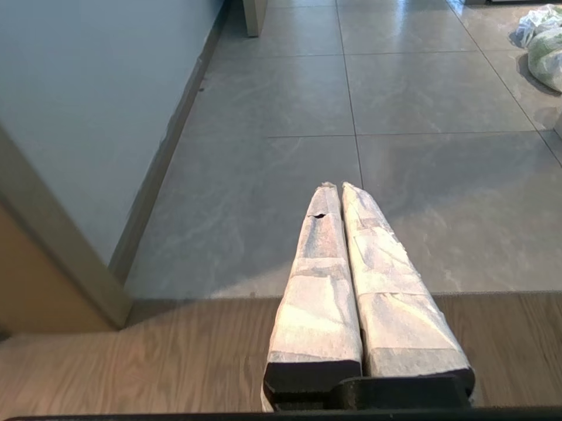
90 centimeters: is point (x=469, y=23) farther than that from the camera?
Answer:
yes
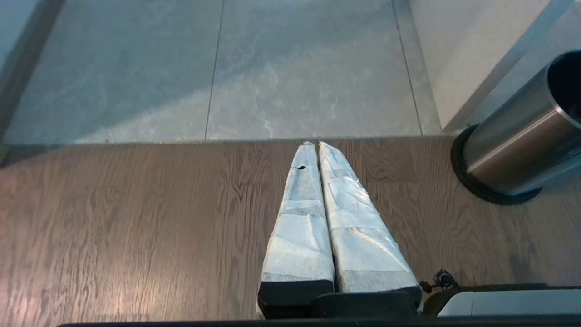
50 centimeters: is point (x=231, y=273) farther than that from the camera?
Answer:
yes
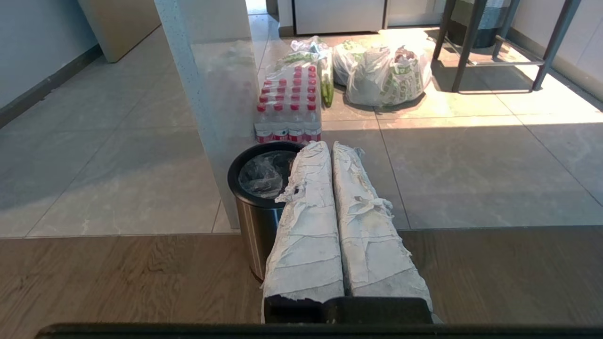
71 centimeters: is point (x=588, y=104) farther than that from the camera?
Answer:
yes
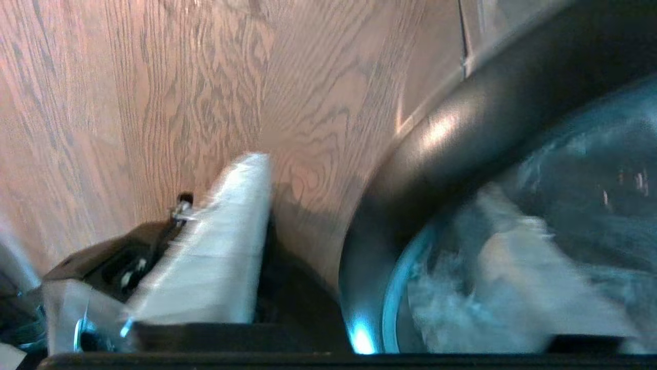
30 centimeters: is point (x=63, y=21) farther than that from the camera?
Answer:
yes
